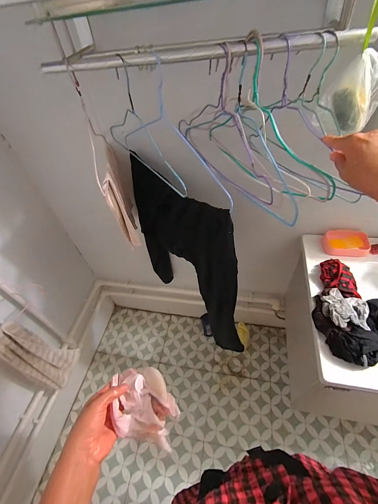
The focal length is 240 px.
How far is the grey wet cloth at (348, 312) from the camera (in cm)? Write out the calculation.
Edges: (320, 296), (368, 317)
True span ≈ 13.4 cm
Span in pixels = √((368 - 320)² + (317 - 296)²) = 52 px
Distance from the camera = focal length · true span / span in pixels = 240 · 13.4 / 52 = 61.8 cm
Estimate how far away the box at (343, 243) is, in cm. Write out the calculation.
Edges: (321, 243), (370, 245)
True span ≈ 15.8 cm
Span in pixels = √((370 - 321)² + (245 - 243)²) = 49 px
Distance from the camera = focal length · true span / span in pixels = 240 · 15.8 / 49 = 77.4 cm
